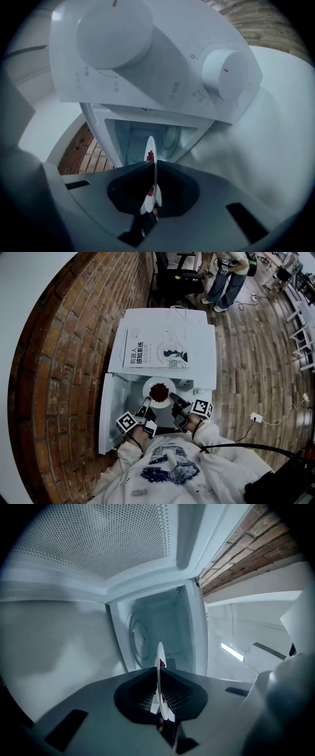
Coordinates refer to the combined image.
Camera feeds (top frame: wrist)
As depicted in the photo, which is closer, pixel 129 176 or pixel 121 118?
pixel 129 176

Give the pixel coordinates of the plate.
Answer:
[150,160]

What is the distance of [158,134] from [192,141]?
0.878 ft

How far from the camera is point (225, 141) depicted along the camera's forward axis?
0.111m

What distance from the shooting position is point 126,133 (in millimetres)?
390

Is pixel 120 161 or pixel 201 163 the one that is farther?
pixel 120 161

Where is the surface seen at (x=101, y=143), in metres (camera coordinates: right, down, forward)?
(-0.132, 0.043, 0.149)

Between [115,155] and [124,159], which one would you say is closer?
[115,155]

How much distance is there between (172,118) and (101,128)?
0.128 m

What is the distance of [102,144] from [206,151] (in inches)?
9.90

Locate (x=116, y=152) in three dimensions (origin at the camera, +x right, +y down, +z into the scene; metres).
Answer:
(-0.114, 0.075, 0.186)

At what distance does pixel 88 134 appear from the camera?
1.586 feet

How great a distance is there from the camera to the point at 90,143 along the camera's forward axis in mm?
440

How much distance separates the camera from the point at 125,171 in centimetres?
6.2

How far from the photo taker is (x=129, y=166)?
76 mm

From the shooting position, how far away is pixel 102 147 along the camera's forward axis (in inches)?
6.26

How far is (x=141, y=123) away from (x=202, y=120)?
38.2cm

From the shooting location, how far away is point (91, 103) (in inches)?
3.24
